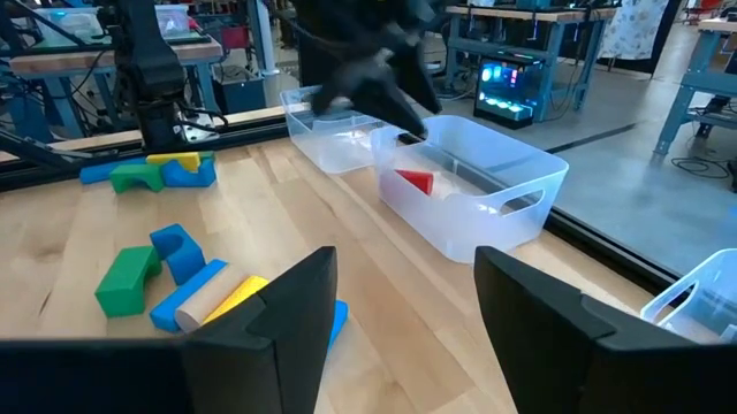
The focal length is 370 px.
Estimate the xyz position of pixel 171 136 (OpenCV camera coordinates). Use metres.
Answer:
(-0.315, -0.112, 0.594)

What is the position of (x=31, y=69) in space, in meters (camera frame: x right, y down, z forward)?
(-1.396, -0.568, 1.539)

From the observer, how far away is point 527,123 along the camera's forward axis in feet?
10.903

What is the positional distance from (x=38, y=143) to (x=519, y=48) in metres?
3.482

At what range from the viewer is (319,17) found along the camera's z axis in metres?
0.339

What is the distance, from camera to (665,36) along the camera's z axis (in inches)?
180.45

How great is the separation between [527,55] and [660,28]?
2916 mm

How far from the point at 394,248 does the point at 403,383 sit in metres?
0.153

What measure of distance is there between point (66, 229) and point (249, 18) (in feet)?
14.489

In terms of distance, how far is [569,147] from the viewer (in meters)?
2.882

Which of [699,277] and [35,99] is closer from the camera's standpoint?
[699,277]

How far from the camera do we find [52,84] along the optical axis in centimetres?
164.7

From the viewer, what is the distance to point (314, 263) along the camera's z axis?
0.091 meters

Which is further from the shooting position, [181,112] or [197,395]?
[181,112]

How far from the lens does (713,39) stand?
2379mm

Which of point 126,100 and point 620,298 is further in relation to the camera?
point 126,100

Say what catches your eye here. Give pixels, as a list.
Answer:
- bins (472, 190)
- red block (413, 181)

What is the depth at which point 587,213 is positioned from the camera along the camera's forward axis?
2.065 metres
